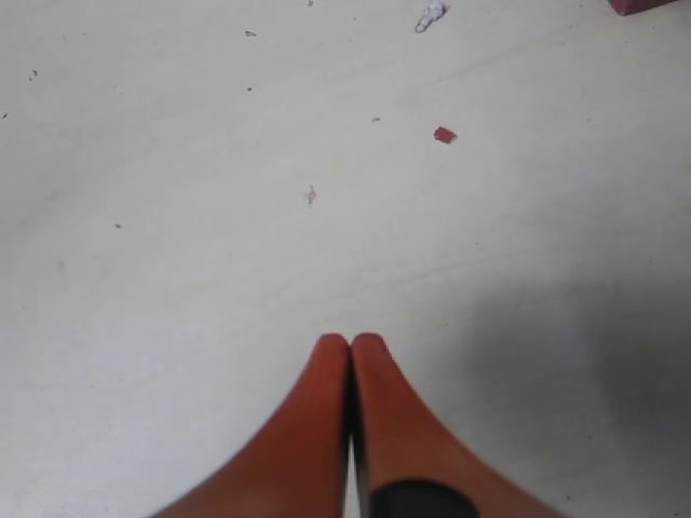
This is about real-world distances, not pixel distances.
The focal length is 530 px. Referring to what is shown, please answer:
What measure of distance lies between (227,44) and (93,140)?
64mm

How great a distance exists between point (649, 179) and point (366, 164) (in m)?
0.10

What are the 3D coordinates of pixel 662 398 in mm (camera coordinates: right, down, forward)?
(102, 52, 172)

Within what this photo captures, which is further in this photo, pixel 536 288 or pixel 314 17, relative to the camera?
pixel 314 17

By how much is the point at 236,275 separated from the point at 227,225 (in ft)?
0.06

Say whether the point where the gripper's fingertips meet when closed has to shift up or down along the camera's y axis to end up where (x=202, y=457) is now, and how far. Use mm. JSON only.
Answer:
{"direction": "down", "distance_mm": 41}

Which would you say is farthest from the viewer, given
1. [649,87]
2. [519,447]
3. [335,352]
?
[649,87]

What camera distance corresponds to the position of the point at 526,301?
18.2 centimetres

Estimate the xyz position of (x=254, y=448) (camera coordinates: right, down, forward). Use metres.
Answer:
(-0.012, 0.029, 0.074)

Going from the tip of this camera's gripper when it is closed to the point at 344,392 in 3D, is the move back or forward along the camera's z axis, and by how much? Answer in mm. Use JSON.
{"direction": "back", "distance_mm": 28}

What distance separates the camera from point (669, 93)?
0.20 metres

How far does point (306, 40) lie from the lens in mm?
212

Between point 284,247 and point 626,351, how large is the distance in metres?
0.12

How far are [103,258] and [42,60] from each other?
0.09 meters

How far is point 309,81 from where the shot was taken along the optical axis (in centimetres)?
20.8

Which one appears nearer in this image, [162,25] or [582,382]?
[582,382]

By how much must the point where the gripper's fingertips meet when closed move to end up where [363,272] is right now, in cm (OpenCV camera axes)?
(0.5, -1.8, 6.8)

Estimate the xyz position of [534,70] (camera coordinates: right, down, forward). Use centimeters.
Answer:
(7.2, -6.2, 20.3)

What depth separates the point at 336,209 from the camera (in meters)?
0.19

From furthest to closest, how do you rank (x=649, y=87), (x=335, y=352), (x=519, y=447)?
(x=649, y=87)
(x=519, y=447)
(x=335, y=352)

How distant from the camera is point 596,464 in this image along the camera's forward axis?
6.62 inches

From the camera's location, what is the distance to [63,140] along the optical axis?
0.21 m

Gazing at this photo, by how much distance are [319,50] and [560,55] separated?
0.304 feet

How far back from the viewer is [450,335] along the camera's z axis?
0.18 m

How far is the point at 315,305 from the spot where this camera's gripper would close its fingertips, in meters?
0.07

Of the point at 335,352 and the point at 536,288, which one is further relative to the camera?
the point at 536,288

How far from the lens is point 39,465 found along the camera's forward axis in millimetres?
178
